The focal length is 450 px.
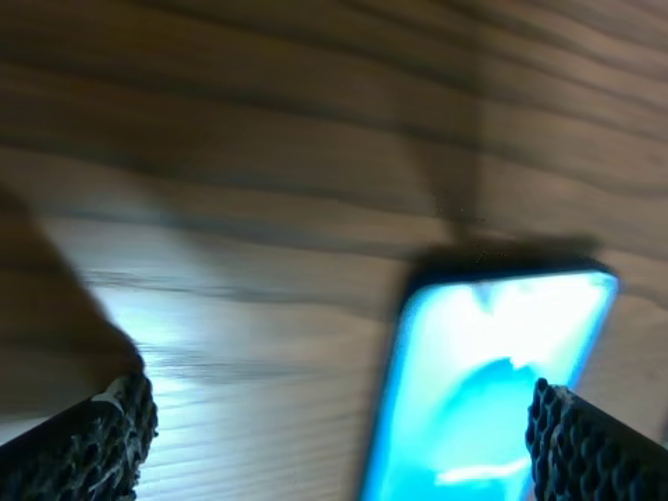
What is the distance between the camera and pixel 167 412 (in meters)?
0.100

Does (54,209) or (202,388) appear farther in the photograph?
(202,388)

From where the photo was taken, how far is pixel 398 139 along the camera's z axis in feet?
0.314

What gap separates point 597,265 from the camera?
0.143 m

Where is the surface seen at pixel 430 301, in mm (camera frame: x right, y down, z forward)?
(24, 13, 112)

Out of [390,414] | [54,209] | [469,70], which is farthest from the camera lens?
[390,414]

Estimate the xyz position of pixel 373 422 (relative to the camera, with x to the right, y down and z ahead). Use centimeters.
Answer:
(1.1, 5.0, 13.0)

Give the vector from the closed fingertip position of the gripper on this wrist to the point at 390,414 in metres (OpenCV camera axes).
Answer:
(0.015, 0.011, 0.028)

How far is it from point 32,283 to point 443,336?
91 millimetres

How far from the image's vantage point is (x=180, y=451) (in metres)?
0.106

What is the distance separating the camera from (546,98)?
107mm

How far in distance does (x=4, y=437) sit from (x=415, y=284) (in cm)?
9.3

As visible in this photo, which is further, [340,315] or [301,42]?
[340,315]

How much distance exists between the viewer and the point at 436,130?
3.88 inches

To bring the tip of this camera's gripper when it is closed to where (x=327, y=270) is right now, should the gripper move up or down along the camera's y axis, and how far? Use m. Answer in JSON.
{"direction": "up", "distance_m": 0.029}

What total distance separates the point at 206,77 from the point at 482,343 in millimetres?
96

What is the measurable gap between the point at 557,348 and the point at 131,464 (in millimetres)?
120

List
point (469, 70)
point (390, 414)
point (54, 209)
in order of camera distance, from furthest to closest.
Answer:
point (390, 414) > point (469, 70) > point (54, 209)

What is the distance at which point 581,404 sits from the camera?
84 mm

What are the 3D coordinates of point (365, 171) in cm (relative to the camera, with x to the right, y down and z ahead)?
(0.7, -1.7, 9.6)

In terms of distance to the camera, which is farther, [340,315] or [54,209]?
[340,315]

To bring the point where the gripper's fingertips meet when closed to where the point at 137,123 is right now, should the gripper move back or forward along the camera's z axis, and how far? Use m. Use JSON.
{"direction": "back", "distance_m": 0.020}

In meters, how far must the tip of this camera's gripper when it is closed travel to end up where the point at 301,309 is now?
0.023

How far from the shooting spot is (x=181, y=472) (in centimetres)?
10.9

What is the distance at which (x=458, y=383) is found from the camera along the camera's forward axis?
0.416 feet

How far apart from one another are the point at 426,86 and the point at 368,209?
0.093ft
